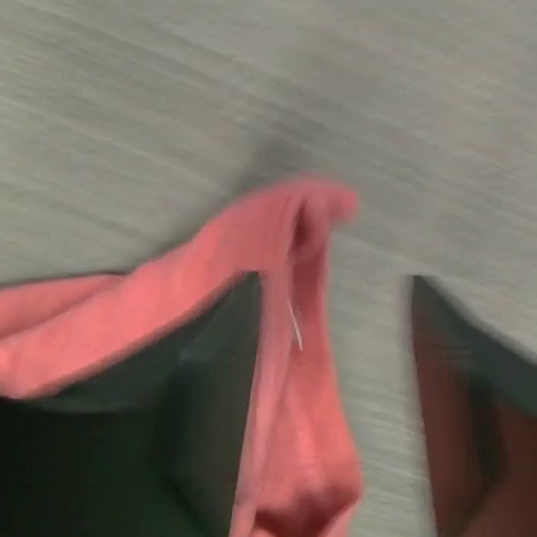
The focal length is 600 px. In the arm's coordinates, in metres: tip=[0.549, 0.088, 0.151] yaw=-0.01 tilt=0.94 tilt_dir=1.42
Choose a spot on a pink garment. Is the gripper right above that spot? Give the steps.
Pink garment: pixel (23, 342)
Going straight down, the gripper lands at: (288, 270)
Gap right in the image ≈ -0.111 m
Gap up in the image ≈ -0.031 m
Image right, in the arm's axes = (cos(yaw), sin(yaw)) = (cos(-0.01), sin(-0.01)) = (1.000, -0.010)
Image up, in the arm's axes = (-sin(yaw), cos(yaw)) = (0.010, 1.000)
Move = gap right × image right + gap up × image up = -0.111 × (1.000, -0.010) + (-0.031) × (0.010, 1.000) = (-0.111, -0.030) m
New position = tip + move = (0.549, 0.088) + (-0.111, -0.030) = (0.438, 0.058) m
Distance to move = √((-0.111)² + (-0.030)²) = 0.115 m
Lined up (within 0.02 m)? 0.115 ≥ 0.02, so no
